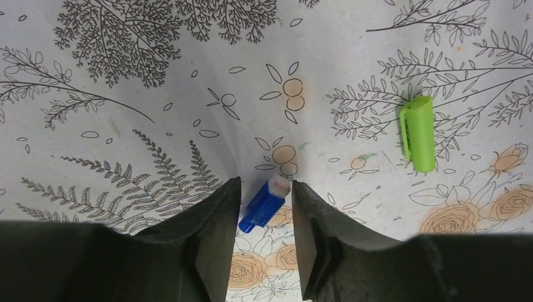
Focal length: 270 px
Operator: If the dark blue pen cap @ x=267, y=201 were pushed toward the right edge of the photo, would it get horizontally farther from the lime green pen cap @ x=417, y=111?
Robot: No.
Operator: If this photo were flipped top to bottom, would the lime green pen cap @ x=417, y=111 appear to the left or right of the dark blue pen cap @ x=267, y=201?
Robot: Right.
